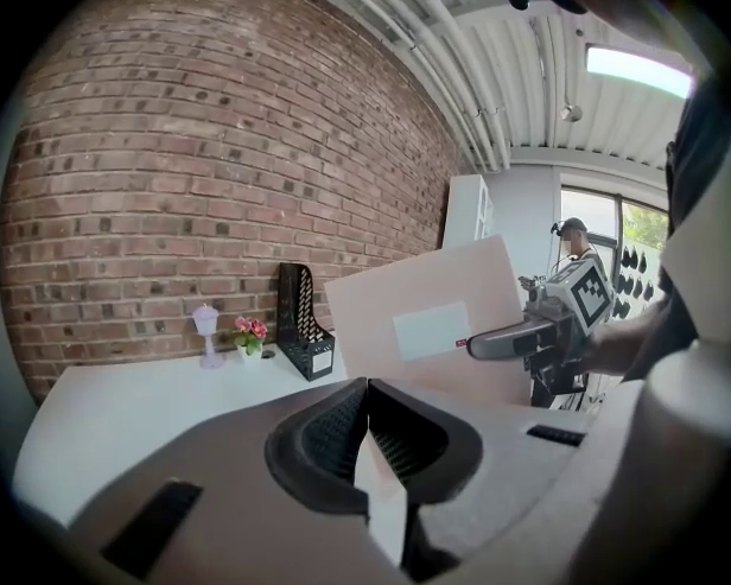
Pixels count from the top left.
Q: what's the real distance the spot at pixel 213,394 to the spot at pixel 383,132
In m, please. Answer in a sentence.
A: The segment joining the spot at pixel 213,394 and the spot at pixel 383,132 has a length of 1.29 metres.
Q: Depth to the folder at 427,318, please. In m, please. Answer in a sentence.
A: In camera coordinates, the folder at 427,318 has a depth of 0.19 metres.
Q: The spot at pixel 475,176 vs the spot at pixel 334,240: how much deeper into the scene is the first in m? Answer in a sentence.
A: The range offset of the spot at pixel 475,176 beyond the spot at pixel 334,240 is 0.42 metres.
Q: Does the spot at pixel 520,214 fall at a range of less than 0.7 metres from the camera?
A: No
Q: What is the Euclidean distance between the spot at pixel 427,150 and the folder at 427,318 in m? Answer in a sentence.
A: The distance from the spot at pixel 427,150 to the folder at 427,318 is 1.44 metres.
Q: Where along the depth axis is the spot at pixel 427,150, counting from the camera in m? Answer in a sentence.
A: The z-distance from the camera to the spot at pixel 427,150 is 1.07 metres.
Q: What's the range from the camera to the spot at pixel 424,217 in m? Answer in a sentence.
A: The depth of the spot at pixel 424,217 is 1.22 metres.
